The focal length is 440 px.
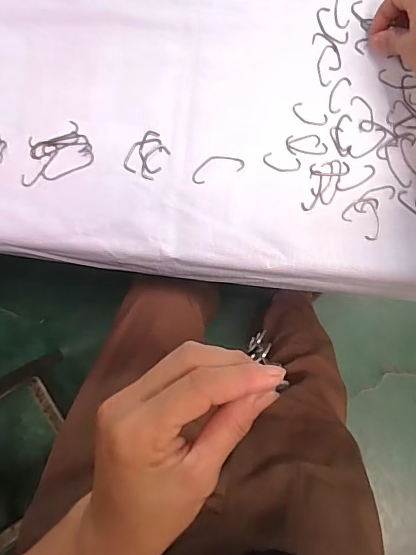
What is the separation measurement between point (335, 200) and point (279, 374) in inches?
7.32

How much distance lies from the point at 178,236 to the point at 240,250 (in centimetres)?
5.4

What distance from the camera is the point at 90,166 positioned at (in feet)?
1.232

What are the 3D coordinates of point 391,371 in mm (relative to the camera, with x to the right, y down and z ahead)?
(476, 235, 1139)

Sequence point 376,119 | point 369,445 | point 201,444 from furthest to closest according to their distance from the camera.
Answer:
1. point 369,445
2. point 376,119
3. point 201,444

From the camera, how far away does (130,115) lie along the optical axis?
14.60 inches

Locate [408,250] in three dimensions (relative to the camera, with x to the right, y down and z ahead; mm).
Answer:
(169, -24, 354)

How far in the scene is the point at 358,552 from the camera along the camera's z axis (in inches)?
18.10

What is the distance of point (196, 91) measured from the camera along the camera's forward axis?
366mm

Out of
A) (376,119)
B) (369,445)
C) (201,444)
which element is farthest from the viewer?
(369,445)

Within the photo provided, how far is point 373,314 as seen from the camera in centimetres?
112.2

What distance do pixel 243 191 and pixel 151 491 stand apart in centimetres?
22.9

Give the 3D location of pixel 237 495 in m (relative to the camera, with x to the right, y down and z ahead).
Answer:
(0.033, 0.221, 0.489)

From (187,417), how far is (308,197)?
0.707 ft

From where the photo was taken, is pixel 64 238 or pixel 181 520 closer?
pixel 181 520

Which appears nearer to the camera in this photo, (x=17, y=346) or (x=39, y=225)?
(x=39, y=225)

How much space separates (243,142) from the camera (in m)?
0.363

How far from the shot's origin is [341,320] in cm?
112.2

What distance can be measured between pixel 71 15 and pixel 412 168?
0.331 meters

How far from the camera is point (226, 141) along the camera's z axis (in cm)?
36.4

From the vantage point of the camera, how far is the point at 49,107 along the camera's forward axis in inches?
14.76

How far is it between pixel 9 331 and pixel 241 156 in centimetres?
103.4

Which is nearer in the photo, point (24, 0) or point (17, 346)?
point (24, 0)
